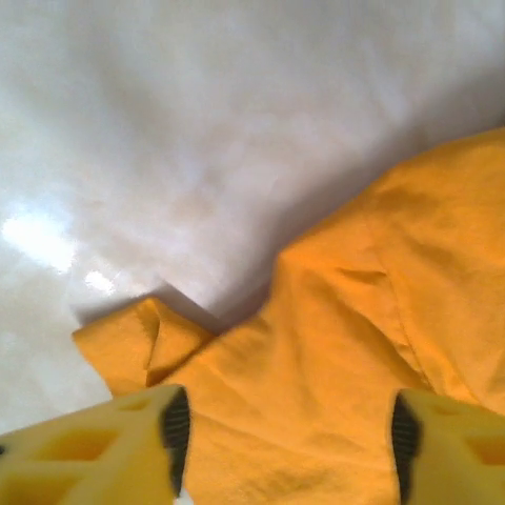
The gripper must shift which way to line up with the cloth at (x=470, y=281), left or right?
Right, I think.

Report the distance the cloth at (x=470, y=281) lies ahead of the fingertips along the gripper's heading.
0.062 meters from the fingertips.

